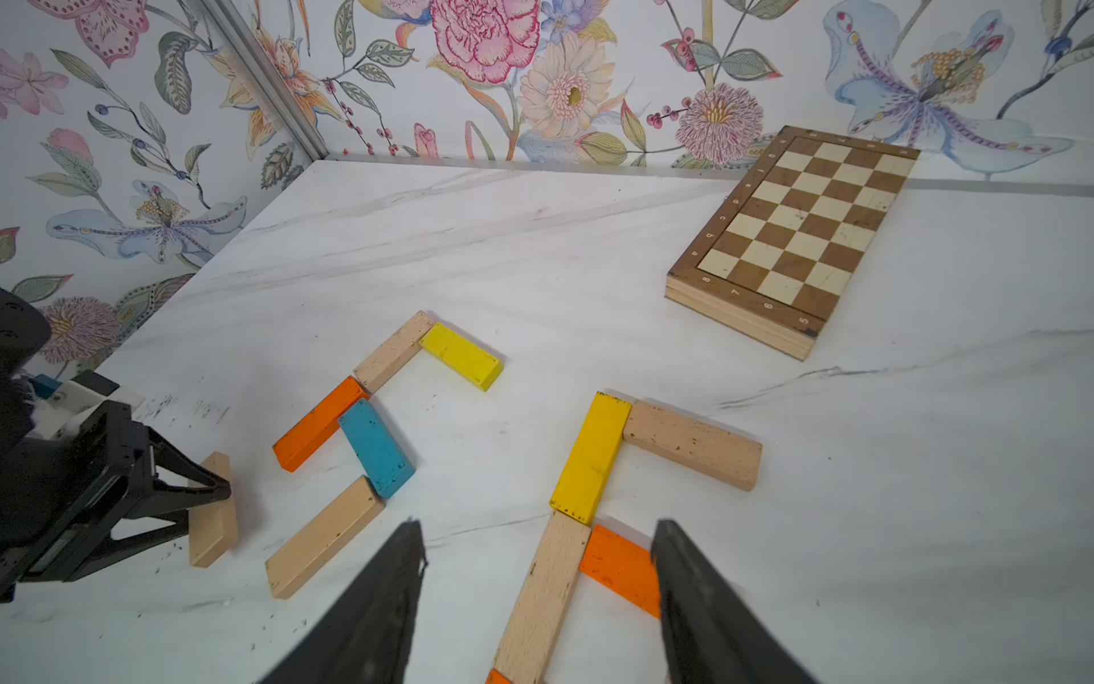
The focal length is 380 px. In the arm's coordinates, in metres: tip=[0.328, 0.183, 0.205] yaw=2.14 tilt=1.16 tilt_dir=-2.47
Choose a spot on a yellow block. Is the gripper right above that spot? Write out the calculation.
Yellow block: pixel (587, 471)
Where the gripper would land: (602, 618)
Offset right in the image ≈ -0.001 m
Offset up in the image ≈ 0.080 m
Image right, in the arm's axes = (cos(yaw), sin(yaw)) = (cos(2.14), sin(2.14)) = (-0.539, 0.842)
Image up, in the arm's axes = (-sin(yaw), cos(yaw)) = (-0.842, -0.539)
Move = offset right × image right + offset up × image up = -0.001 × (-0.539, 0.842) + 0.080 × (-0.842, -0.539) = (-0.067, -0.044) m
Goal = tip + move = (0.328, 0.183) + (-0.067, -0.044) = (0.261, 0.139) m
Distance to move = √((-0.067)² + (-0.044)²) = 0.080 m
Lined up (within 0.02 m)? 0.080 ≥ 0.02, so no
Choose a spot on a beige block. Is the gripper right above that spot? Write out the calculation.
Beige block: pixel (715, 452)
Where the gripper would land: (602, 618)
Offset right in the image ≈ 0.088 m
Offset up in the image ≈ 0.086 m
Image right, in the arm's axes = (cos(yaw), sin(yaw)) = (cos(2.14), sin(2.14)) = (-0.539, 0.842)
Image up, in the arm's axes = (-sin(yaw), cos(yaw)) = (-0.842, -0.539)
Move = offset right × image right + offset up × image up = 0.088 × (-0.539, 0.842) + 0.086 × (-0.842, -0.539) = (-0.120, 0.028) m
Goal = tip + move = (0.328, 0.183) + (-0.120, 0.028) = (0.208, 0.211) m
Distance to move = √((-0.120)² + 0.028²) = 0.123 m
Lined up (within 0.02 m)? 0.123 ≥ 0.02, so no
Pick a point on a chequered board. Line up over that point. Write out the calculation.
Chequered board: pixel (784, 240)
Where the gripper would land: (602, 618)
Offset right in the image ≈ 0.187 m
Offset up in the image ≈ 0.247 m
Image right, in the arm's axes = (cos(yaw), sin(yaw)) = (cos(2.14), sin(2.14)) = (-0.539, 0.842)
Image up, in the arm's axes = (-sin(yaw), cos(yaw)) = (-0.842, -0.539)
Move = offset right × image right + offset up × image up = 0.187 × (-0.539, 0.842) + 0.247 × (-0.842, -0.539) = (-0.309, 0.024) m
Goal = tip + move = (0.328, 0.183) + (-0.309, 0.024) = (0.019, 0.207) m
Distance to move = √((-0.309)² + 0.024²) = 0.310 m
Lined up before moving (within 0.02 m)? 0.310 ≥ 0.02, so no
